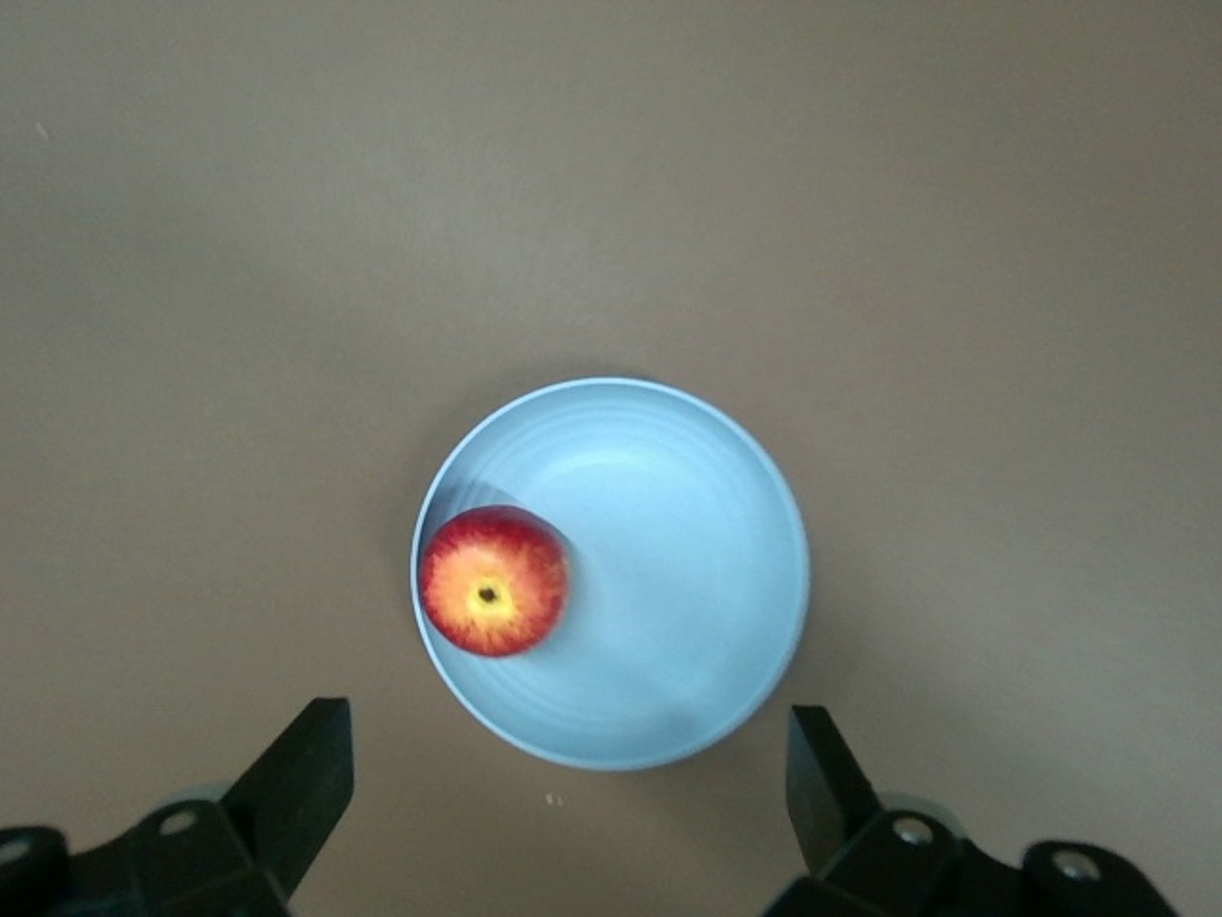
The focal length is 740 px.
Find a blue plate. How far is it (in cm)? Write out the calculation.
Pixel: (676, 516)
Endpoints: (610, 379), (610, 768)
Size in pixels = 768 - 379 = 389 px
Actual size: about 20.0 cm
Depth = focal length * actual size / size in pixels = 740 * 20.0 / 389 = 38.0 cm
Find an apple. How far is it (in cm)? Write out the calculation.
Pixel: (493, 564)
Endpoints: (493, 505), (493, 656)
Size in pixels = 656 - 505 = 151 px
Actual size: about 7.1 cm
Depth = focal length * actual size / size in pixels = 740 * 7.1 / 151 = 34.8 cm
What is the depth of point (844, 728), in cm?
39.8
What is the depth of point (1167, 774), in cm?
39.3
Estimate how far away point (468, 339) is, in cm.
39.2
